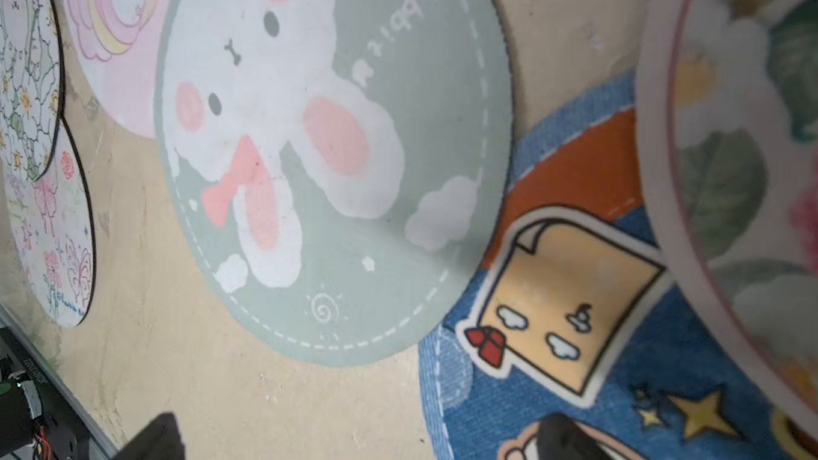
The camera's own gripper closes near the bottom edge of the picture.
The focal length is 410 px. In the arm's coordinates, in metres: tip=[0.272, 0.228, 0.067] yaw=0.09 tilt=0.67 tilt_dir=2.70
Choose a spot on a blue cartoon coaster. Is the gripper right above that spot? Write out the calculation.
Blue cartoon coaster: at (573, 331)
Going straight down, the gripper lands at: (451, 352)
Gap right in the picture ≈ 0.037 m
Gap up in the picture ≈ 0.017 m
Picture right, in the arm's axes = (cos(yaw), sin(yaw)) = (cos(0.09), sin(0.09)) = (0.996, 0.090)
Picture up, in the arm's axes = (-sin(yaw), cos(yaw)) = (-0.090, 0.996)
Move = gap right × picture right + gap up × picture up = 0.037 × (0.996, 0.090) + 0.017 × (-0.090, 0.996) = (0.035, 0.020) m
Target = tip + move = (0.272, 0.228) + (0.035, 0.020) = (0.307, 0.248) m
Distance to move = √(0.035² + 0.020²) = 0.040 m
Lined up (within 0.02 m)? 0.040 ≥ 0.02, so no
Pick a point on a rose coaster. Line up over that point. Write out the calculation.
Rose coaster: at (790, 98)
Going straight down, the gripper lands at: (451, 352)
Gap right in the picture ≈ 0.073 m
Gap up in the picture ≈ 0.075 m
Picture right, in the arm's axes = (cos(yaw), sin(yaw)) = (cos(0.09), sin(0.09)) = (0.996, 0.090)
Picture up, in the arm's axes = (-sin(yaw), cos(yaw)) = (-0.090, 0.996)
Move = gap right × picture right + gap up × picture up = 0.073 × (0.996, 0.090) + 0.075 × (-0.090, 0.996) = (0.066, 0.081) m
Target = tip + move = (0.272, 0.228) + (0.066, 0.081) = (0.338, 0.309) m
Distance to move = √(0.066² + 0.081²) = 0.104 m
Lined up to begin with (within 0.02 m)? 0.104 ≥ 0.02, so no
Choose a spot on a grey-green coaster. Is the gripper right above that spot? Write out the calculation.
Grey-green coaster: at (332, 90)
Going straight down, the gripper lands at: (451, 352)
Gap right in the picture ≈ -0.049 m
Gap up in the picture ≈ 0.084 m
Picture right, in the arm's axes = (cos(yaw), sin(yaw)) = (cos(0.09), sin(0.09)) = (0.996, 0.090)
Picture up, in the arm's axes = (-sin(yaw), cos(yaw)) = (-0.090, 0.996)
Move = gap right × picture right + gap up × picture up = -0.049 × (0.996, 0.090) + 0.084 × (-0.090, 0.996) = (-0.056, 0.079) m
Target = tip + move = (0.272, 0.228) + (-0.056, 0.079) = (0.216, 0.307) m
Distance to move = √((-0.056)² + 0.079²) = 0.097 m
Lined up (within 0.02 m)? 0.097 ≥ 0.02, so no
